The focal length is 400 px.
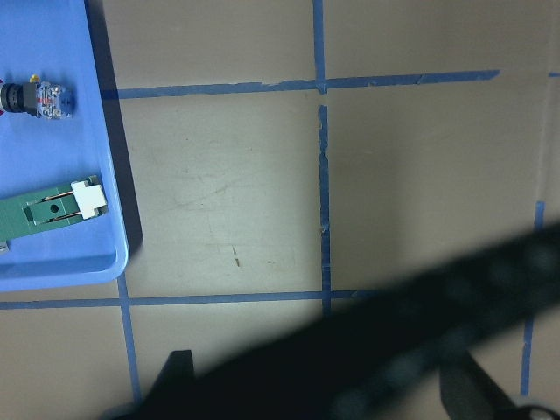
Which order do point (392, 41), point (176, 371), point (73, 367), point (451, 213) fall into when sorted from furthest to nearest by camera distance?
1. point (73, 367)
2. point (451, 213)
3. point (392, 41)
4. point (176, 371)

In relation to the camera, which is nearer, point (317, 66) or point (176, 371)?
point (176, 371)

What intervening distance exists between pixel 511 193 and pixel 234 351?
0.37 meters

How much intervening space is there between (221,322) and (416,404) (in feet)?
0.87

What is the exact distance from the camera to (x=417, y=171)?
447mm

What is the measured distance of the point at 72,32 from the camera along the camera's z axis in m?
0.42

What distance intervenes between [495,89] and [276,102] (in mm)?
232

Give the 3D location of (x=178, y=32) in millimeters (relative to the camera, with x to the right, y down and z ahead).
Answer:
(-109, -183, 419)

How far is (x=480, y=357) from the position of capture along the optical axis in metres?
0.49

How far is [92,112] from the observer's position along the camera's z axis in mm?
417

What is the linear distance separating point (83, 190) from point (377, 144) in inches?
12.36

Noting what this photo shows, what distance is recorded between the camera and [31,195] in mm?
422

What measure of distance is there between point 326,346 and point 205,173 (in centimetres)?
25.4

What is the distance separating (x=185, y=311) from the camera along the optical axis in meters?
0.49

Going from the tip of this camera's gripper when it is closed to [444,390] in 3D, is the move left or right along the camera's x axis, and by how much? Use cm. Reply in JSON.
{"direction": "right", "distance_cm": 4.7}

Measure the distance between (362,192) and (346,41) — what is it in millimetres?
161

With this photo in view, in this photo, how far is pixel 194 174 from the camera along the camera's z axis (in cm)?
45.1

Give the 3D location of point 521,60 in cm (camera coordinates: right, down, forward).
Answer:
(24.7, -15.5, 41.9)

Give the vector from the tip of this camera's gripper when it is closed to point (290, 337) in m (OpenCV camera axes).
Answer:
(-0.003, 0.097, 0.332)

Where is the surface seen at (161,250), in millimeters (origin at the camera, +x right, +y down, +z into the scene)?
(-143, 48, 472)

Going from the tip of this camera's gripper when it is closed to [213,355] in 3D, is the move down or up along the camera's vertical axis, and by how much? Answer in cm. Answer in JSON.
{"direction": "down", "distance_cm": 12.3}

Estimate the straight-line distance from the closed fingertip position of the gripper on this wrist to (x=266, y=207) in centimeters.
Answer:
30.6

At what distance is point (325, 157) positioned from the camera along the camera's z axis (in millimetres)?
445

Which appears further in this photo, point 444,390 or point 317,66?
point 317,66

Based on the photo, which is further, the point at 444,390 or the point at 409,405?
the point at 409,405

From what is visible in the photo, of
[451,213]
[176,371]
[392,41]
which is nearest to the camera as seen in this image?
[176,371]

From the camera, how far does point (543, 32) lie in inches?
16.26
